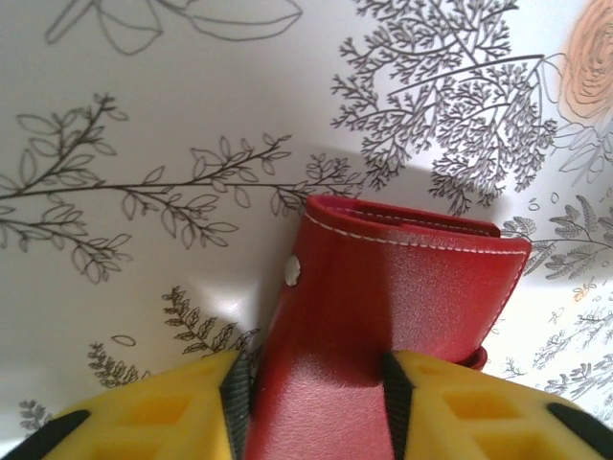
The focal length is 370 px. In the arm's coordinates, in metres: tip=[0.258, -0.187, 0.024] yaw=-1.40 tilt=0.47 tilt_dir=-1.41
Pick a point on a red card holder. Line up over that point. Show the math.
Red card holder: at (384, 278)
Where the gripper would land: (316, 367)
Error right in the image ~ 0.013 m
Error up in the image ~ 0.026 m
Image right, in the arm's axes = (cos(yaw), sin(yaw)) = (cos(-1.40), sin(-1.40)) = (0.170, -0.985)
Image up, in the arm's axes = (-sin(yaw), cos(yaw)) = (0.985, 0.170)
Move = error right * image right + error up * image up = 0.013 * (0.170, -0.985) + 0.026 * (0.985, 0.170) = (0.028, -0.008) m
Goal = tip + move = (0.258, -0.187) + (0.028, -0.008) = (0.286, -0.195) m
Distance to move = sqrt(0.028**2 + (-0.008)**2) = 0.029 m
Lined up before moving (within 0.02 m)? 0.029 >= 0.02, so no
